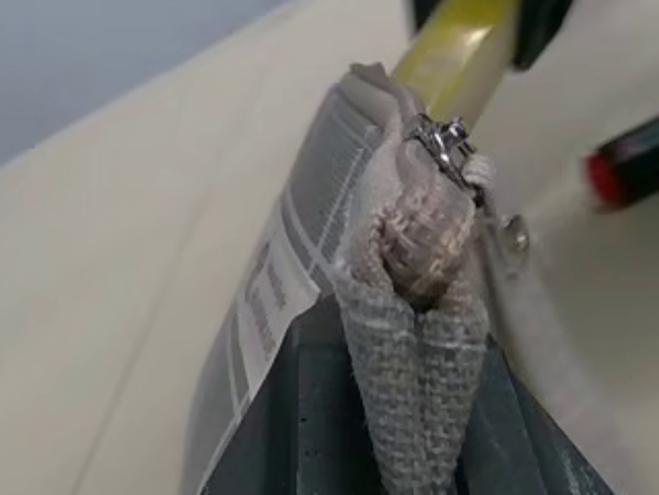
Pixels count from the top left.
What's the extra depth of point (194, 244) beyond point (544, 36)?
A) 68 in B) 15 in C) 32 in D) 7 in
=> D
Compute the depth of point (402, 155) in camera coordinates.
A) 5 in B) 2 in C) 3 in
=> C
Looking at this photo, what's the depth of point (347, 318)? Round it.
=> 3 in
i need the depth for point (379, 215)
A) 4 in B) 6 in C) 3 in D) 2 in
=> C
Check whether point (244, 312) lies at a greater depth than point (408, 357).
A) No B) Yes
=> B
